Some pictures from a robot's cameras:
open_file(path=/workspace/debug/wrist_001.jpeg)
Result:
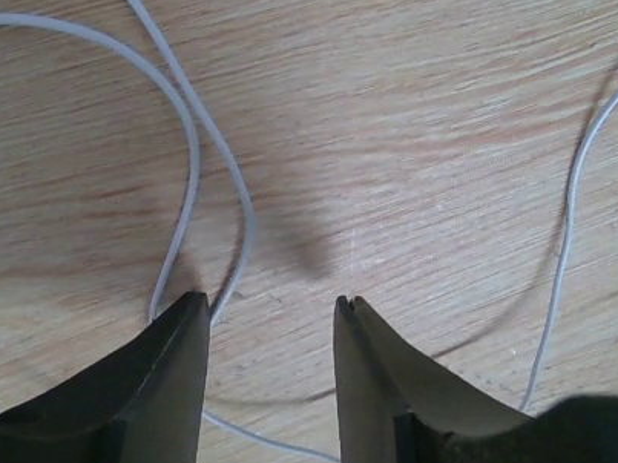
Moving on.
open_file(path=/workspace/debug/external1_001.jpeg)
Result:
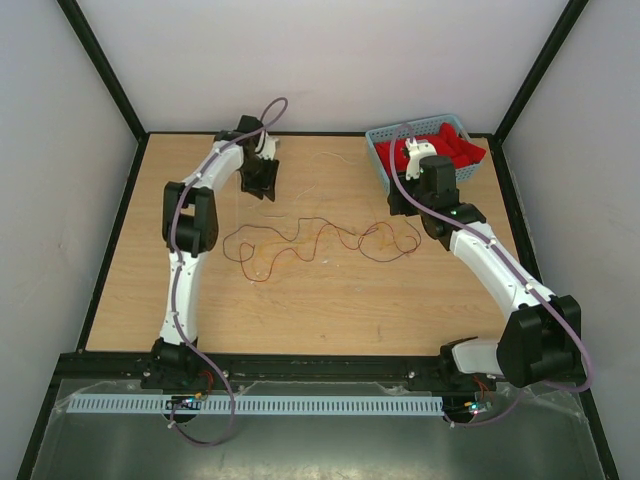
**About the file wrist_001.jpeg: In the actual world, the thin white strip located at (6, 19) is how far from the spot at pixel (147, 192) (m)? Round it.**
Best guess: 0.04 m.

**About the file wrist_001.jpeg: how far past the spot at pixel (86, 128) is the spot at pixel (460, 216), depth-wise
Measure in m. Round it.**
Close to 0.04 m.

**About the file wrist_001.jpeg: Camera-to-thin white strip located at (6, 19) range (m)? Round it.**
I'd say 0.11 m.

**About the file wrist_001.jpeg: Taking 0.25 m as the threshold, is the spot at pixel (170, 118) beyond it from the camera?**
No

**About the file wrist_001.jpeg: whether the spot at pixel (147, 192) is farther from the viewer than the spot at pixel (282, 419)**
No

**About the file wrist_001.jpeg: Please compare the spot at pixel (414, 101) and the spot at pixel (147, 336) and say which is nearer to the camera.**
The spot at pixel (147, 336), by the look of it.

